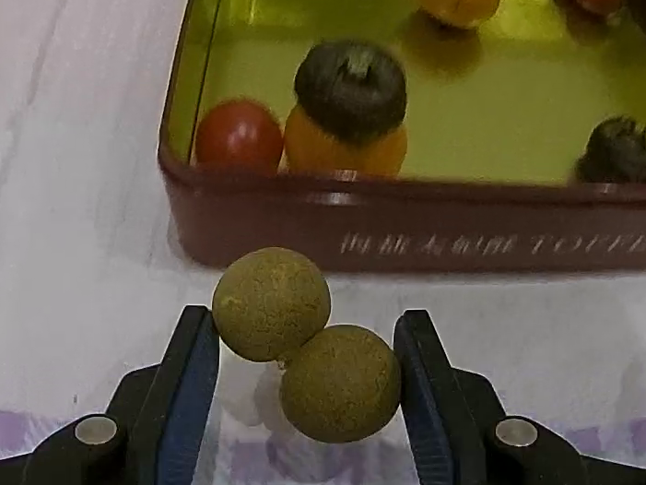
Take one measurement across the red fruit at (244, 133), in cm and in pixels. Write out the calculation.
True span ≈ 2.9 cm
Edges: (197, 129), (283, 138)
Span in the image = √((283 - 197)² + (138 - 129)²) = 86 px
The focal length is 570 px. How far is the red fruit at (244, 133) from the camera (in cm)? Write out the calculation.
Depth = focal length × true span / span in the image = 570 × 2.9 / 86 = 19.2 cm
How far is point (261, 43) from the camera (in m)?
0.252
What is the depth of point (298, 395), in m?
0.106
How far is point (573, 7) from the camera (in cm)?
28.6
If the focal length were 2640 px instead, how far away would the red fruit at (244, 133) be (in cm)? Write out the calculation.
Depth = focal length × true span / span in the image = 2640 × 2.9 / 86 = 89.0 cm
